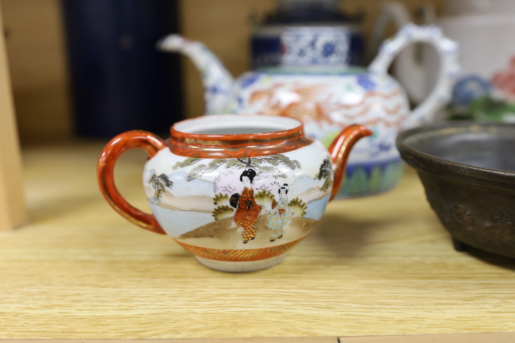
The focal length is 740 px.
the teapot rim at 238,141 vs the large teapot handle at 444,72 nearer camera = teapot rim
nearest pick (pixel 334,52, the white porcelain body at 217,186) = white porcelain body at 217,186
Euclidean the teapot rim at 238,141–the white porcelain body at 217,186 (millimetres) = 29
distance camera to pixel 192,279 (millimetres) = 432
